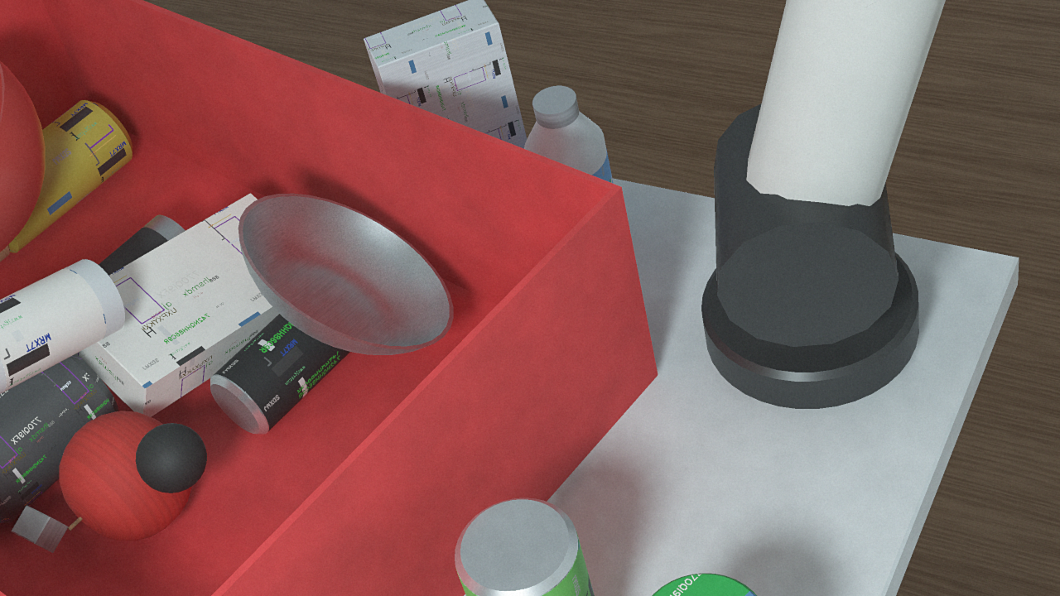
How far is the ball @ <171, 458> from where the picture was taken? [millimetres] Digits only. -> 946
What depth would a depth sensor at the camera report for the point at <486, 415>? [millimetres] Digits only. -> 904
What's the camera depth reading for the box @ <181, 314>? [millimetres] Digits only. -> 1069
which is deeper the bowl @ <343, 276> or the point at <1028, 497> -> point at <1028, 497>
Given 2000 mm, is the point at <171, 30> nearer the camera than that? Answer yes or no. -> Yes.
